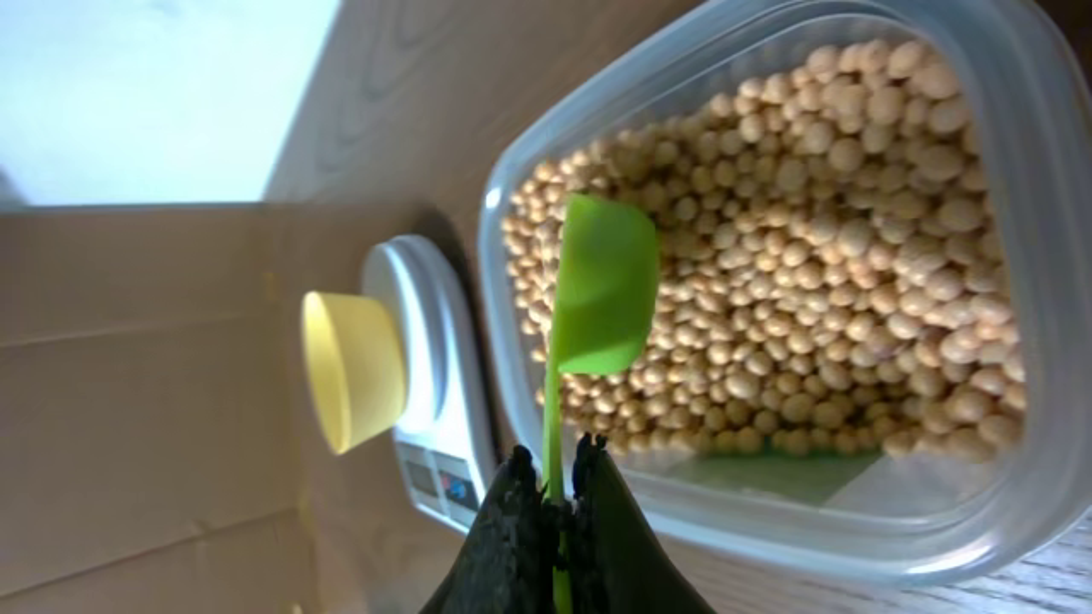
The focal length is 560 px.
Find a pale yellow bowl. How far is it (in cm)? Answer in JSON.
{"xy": [350, 333], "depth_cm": 36.2}
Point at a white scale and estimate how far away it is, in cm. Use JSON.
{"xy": [406, 278], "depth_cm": 36.4}
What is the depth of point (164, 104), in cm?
67.5
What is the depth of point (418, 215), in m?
0.433
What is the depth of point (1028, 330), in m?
0.084
